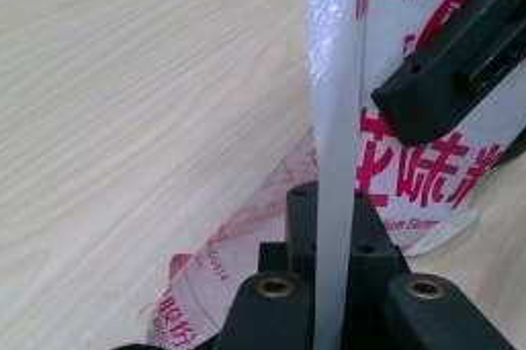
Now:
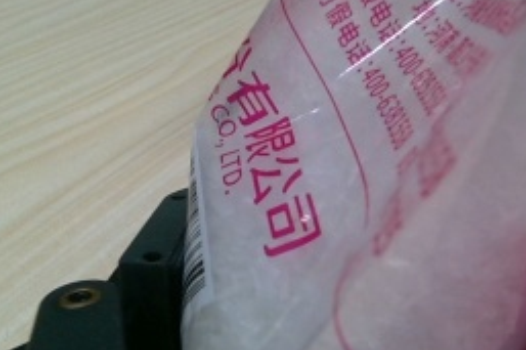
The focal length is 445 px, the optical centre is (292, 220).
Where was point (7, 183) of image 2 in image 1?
[62, 227]
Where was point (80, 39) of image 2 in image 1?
[104, 86]
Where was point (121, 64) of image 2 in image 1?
[140, 110]
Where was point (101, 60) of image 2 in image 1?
[123, 107]
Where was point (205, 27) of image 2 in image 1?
[208, 66]
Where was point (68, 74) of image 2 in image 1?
[97, 123]
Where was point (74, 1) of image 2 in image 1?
[95, 43]
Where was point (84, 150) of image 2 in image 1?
[117, 196]
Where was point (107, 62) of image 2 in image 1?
[128, 109]
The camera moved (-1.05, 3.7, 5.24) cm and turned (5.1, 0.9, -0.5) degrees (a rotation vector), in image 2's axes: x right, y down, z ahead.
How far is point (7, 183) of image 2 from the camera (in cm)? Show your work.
Match in image 1: (62, 227)
Lens distortion: small
Corrected for the turn = (62, 227) rotated by (-5.1, -0.9, 0.5) degrees = (52, 265)
Shift in y = 265 - 183 = 82 px
Pixels from centre = 265 - 220 = 45 px
Depth = (focal length × move down - pixels from centre × move ahead) / shift = (445 × 3.7 - 45 × 5.24) / 82 = (1646.5 - 235.8) / 82 = 1410.7 / 82 = 17.2 cm
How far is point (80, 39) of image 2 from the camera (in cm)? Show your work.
Match in image 1: (104, 86)
Lens distortion: small
Corrected for the turn = (104, 86) rotated by (-5.1, -0.9, 0.5) degrees = (101, 126)
Shift in y = 126 - 39 = 87 px
Pixels from centre = 126 - 220 = -94 px
Depth = (focal length × move down - pixels from centre × move ahead) / shift = (445 × 3.7 - (-94) × 5.24) / 87 = (1646.5 - (-492.56)) / 87 = 2139.06 / 87 = 24.6 cm
